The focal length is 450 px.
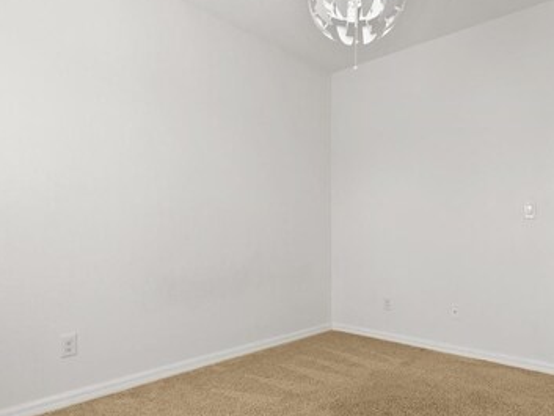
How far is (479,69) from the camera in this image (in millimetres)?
3447

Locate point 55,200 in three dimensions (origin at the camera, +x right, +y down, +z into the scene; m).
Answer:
(-1.24, -0.03, 2.68)

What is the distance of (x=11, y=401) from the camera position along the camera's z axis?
2457mm

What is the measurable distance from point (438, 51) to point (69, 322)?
340cm

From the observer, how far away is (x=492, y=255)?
130 inches

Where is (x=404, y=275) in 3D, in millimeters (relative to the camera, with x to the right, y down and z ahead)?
(1149, 610, 3859)

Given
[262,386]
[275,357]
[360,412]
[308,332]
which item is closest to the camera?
[360,412]

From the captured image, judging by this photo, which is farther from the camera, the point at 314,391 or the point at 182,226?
the point at 182,226

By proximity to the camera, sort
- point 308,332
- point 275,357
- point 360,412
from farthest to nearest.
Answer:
point 308,332 → point 275,357 → point 360,412

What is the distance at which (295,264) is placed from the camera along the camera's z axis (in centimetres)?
410

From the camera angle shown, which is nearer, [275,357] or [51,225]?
[51,225]

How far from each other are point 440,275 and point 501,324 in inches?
24.2

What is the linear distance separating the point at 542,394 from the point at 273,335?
2.12 m

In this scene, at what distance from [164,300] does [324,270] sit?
1.77 m

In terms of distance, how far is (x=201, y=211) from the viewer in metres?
3.41

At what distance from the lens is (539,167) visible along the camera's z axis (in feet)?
10.1

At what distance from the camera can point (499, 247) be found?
325 centimetres

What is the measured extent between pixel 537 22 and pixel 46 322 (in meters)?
3.78

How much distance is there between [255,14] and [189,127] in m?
1.01

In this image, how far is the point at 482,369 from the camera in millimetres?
3015

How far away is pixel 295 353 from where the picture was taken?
3.57 m

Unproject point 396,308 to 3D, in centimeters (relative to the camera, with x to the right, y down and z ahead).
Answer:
(109, 92, 389)
